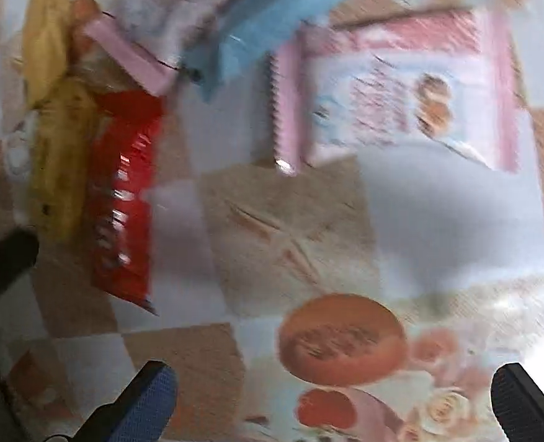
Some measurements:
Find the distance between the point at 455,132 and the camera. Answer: around 0.129 m
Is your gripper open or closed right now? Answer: Open
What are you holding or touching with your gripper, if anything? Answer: Nothing
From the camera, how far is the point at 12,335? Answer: around 0.222 m
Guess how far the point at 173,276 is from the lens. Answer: around 0.171 m
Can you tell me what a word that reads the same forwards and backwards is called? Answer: It is called a palindrome.
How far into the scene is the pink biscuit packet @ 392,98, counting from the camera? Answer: around 0.134 m
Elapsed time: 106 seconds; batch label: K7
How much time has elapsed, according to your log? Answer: The elapsed time is 106 seconds.
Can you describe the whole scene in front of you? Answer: I see a surface with a brown and white checked pattern and printed pictures on it. Several colourful packets lie toward the top and left, including red, yellow, blue and pink ones. Two dark gripper fingertips show near the bottom of the view.
